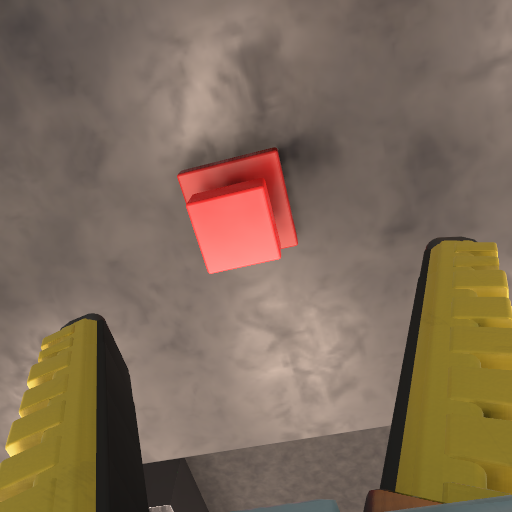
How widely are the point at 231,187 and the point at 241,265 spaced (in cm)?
4.9

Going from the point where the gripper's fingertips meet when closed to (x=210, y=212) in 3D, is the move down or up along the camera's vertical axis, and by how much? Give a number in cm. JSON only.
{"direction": "up", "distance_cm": 4.6}

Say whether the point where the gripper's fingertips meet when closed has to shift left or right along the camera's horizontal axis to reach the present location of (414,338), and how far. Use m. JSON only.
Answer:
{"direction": "right", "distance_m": 0.032}

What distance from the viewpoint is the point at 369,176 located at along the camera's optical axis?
0.929ft

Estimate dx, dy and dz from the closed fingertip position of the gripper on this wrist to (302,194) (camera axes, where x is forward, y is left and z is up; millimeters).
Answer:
(151, -30, 64)

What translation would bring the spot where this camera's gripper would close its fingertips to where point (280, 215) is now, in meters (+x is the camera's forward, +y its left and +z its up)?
(0.143, -0.014, 0.048)

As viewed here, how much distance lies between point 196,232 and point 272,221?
4.6 cm

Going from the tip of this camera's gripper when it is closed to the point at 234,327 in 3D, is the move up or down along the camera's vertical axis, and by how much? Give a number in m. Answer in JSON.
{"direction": "down", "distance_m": 0.040}

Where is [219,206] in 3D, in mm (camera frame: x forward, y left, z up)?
(238, 21, 29)

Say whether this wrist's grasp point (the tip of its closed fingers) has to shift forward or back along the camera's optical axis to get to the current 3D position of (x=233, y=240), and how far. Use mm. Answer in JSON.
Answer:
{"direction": "forward", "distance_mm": 108}

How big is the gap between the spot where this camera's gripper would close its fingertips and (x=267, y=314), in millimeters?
195

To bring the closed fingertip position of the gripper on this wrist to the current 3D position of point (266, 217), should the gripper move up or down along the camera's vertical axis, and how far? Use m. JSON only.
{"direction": "up", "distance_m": 0.043}

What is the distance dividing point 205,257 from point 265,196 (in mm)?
54

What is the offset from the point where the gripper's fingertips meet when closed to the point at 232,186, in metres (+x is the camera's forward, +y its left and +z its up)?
(0.111, 0.017, 0.063)

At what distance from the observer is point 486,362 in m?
0.076

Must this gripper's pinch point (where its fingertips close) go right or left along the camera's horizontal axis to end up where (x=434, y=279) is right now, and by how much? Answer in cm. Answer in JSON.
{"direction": "right", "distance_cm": 4.3}

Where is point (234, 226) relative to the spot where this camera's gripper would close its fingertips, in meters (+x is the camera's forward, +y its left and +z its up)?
(0.104, 0.016, 0.037)

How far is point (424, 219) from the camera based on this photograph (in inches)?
11.60

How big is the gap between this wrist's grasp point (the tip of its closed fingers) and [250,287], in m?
0.184

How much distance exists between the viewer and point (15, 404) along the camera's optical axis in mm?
382
